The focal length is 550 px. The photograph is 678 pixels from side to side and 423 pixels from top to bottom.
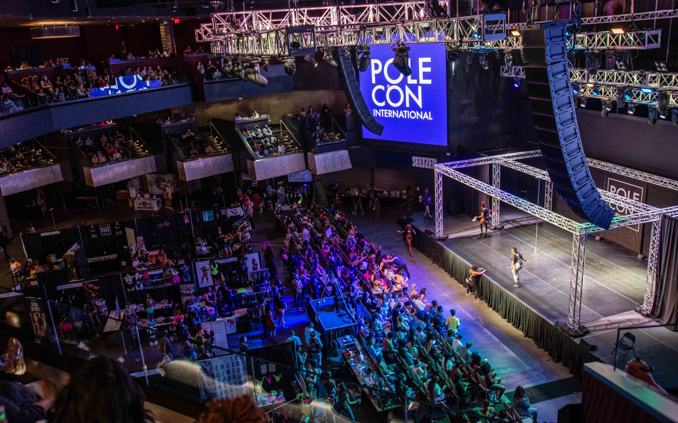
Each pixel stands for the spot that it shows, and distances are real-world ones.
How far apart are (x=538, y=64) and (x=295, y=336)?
774 centimetres

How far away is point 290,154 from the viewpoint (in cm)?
2414

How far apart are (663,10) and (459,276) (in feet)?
29.0

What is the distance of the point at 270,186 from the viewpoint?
25156 mm

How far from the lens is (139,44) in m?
26.3

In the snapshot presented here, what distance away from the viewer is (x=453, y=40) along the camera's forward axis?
38.7ft

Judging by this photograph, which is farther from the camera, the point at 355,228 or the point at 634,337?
the point at 355,228

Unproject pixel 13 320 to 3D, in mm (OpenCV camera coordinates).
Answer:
(-3742, 1258, 6297)

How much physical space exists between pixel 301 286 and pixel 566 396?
7335mm

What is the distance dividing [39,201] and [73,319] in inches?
748

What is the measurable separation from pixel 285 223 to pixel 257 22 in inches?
317

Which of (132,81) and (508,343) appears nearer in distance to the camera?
(508,343)

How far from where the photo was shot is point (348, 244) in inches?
690

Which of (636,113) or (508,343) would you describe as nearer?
(508,343)

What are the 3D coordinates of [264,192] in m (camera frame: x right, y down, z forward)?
(-3.47, -0.88, 25.55)

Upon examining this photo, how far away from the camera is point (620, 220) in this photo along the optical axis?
1204 centimetres

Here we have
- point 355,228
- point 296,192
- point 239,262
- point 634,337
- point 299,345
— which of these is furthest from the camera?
point 296,192

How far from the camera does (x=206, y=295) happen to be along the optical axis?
569 inches

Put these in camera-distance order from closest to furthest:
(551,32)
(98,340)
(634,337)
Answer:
(98,340) → (634,337) → (551,32)

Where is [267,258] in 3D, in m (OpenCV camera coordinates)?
(-2.33, 1.56, 17.95)

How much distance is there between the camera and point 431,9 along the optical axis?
478 inches

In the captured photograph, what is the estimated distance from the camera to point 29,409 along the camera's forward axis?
3604mm

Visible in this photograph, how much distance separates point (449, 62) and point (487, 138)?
3590 mm
